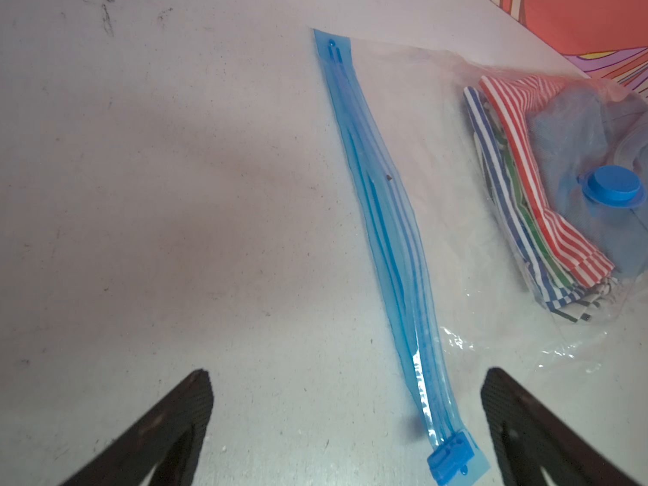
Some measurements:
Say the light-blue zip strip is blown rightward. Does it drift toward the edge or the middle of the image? the edge
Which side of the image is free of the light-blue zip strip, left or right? left
